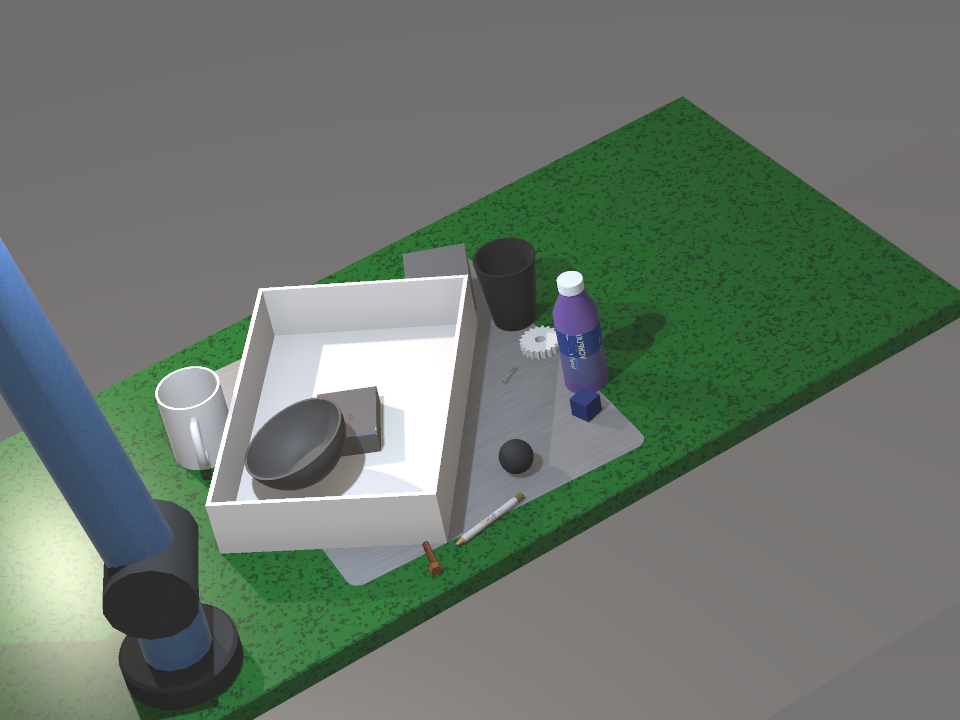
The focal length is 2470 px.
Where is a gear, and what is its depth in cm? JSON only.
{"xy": [539, 342], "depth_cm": 295.6}
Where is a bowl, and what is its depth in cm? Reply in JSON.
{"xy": [298, 445], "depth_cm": 285.4}
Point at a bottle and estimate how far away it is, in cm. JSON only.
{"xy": [579, 335], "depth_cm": 283.0}
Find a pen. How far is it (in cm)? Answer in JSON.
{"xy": [490, 519], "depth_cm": 274.3}
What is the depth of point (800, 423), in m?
3.87
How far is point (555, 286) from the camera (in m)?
3.05
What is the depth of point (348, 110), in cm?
472.9
